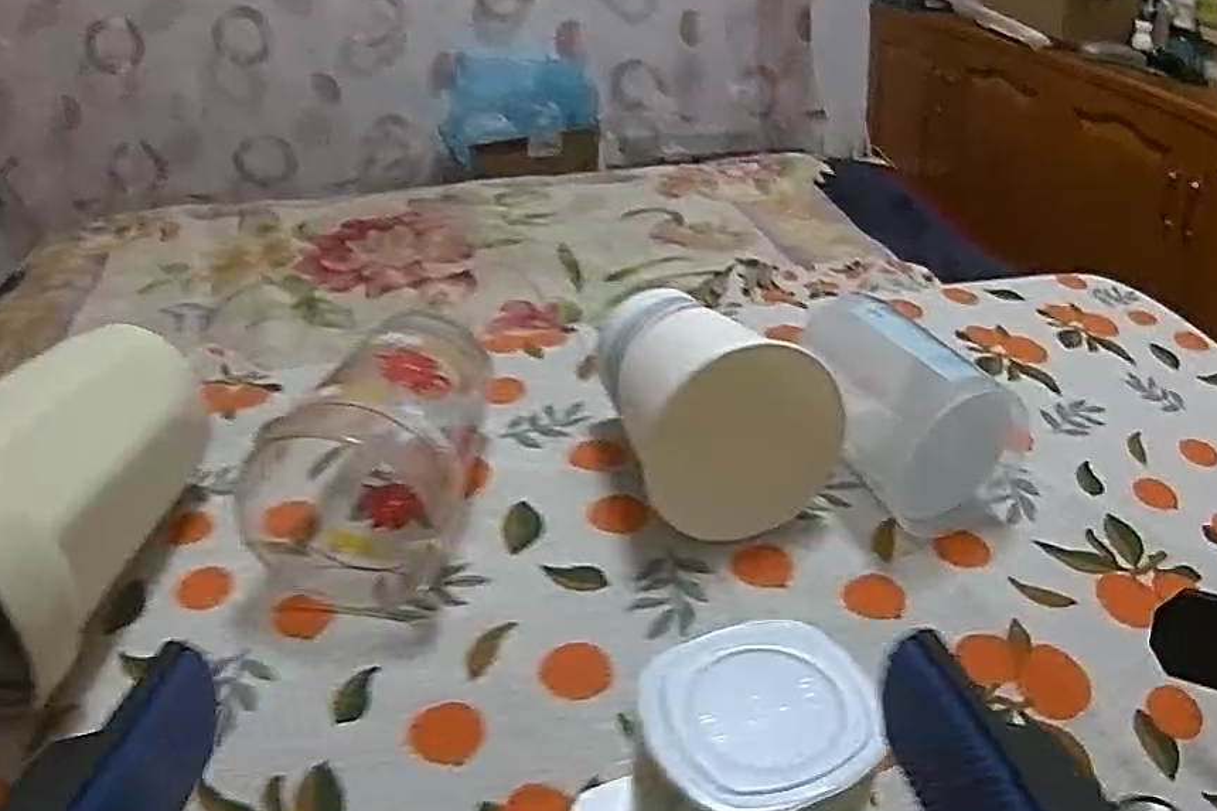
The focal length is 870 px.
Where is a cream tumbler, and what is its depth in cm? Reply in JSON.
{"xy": [17, 505], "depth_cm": 20.5}
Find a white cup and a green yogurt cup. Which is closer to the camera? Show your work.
White cup: at (725, 421), depth ≈ 26.4 cm
Green yogurt cup: at (753, 803), depth ≈ 13.7 cm
Depths: 13.7 < 26.4
Closer to the camera: green yogurt cup
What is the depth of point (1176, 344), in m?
0.383
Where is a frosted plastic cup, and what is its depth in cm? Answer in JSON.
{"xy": [923, 421], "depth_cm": 25.7}
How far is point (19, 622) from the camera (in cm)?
19.1
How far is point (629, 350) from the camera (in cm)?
30.5
